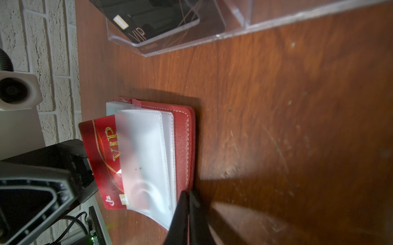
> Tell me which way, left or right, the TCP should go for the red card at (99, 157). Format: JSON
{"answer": "left"}
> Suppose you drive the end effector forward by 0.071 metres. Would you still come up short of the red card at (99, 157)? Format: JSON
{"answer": false}
